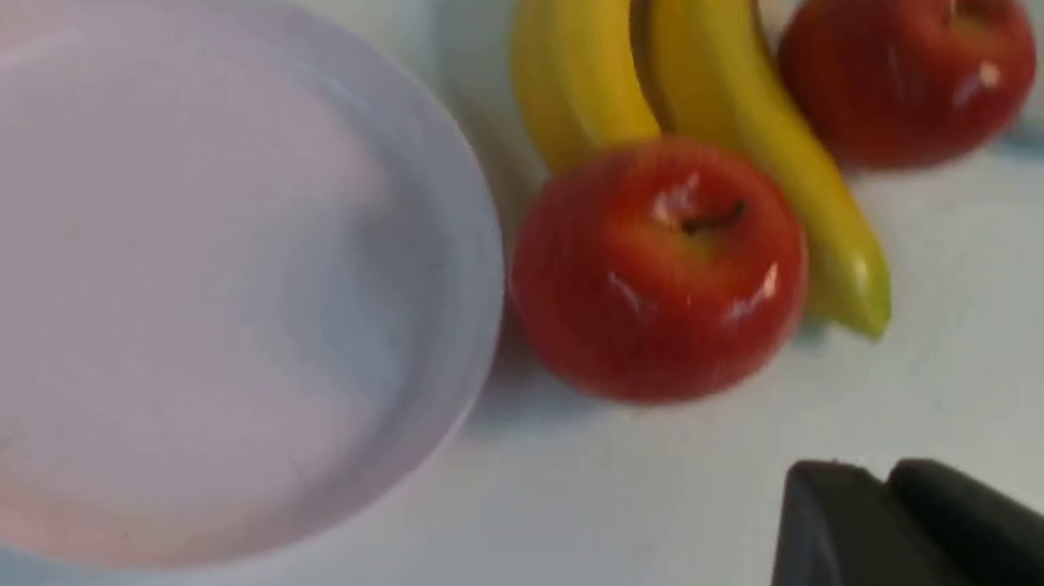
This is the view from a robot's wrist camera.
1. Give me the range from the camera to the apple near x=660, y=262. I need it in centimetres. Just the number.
27.4
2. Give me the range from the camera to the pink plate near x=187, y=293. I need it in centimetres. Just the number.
31.0
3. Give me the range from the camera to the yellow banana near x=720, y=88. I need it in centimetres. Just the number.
35.6
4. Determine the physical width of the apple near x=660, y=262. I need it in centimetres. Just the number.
7.6
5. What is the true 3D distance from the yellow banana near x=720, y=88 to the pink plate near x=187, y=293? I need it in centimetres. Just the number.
17.9
